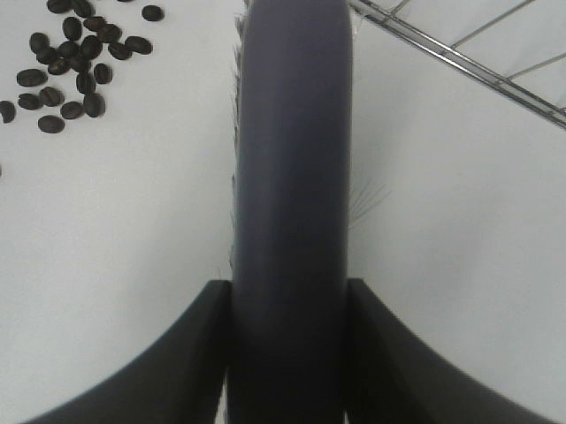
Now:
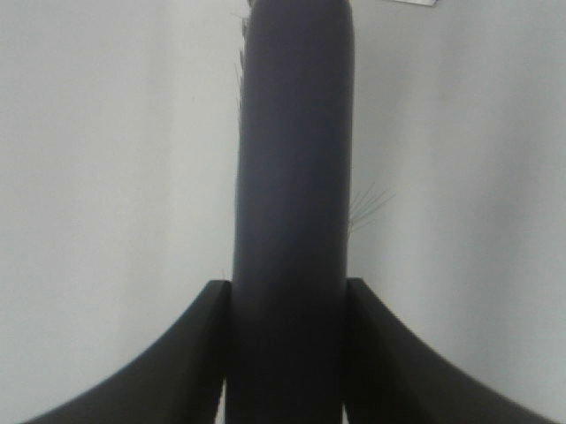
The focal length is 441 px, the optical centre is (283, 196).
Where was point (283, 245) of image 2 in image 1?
moved
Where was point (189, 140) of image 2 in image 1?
[501, 297]
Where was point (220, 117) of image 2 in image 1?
[533, 281]
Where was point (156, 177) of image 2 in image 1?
[460, 326]
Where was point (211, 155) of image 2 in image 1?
[515, 316]
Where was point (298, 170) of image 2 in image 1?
moved
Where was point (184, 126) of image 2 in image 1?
[500, 282]
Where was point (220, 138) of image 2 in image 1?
[528, 302]
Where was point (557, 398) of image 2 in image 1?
out of view
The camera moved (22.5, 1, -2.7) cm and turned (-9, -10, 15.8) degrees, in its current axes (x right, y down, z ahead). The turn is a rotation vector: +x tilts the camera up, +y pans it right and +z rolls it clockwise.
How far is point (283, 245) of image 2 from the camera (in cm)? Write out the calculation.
In image 1: it moved, so can't triangulate
Depth ≈ 9.8 cm
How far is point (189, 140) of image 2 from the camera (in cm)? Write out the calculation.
In image 1: (501, 297)
Lens distortion: small
Without the rotation = (501, 297) rotated by (9, 10, -15.8) degrees = (615, 154)
Disparity in x = 615 - 189 = 426 px
Pixels from centre = 615 - 283 = 332 px
Depth = (focal length · move right - pixels from centre · move ahead) / disparity = (441 · 22.5 - 332 · (-2.7)) / 426 = (9922.5 - (-896.4)) / 426 = 10818.9 / 426 = 25.4 cm
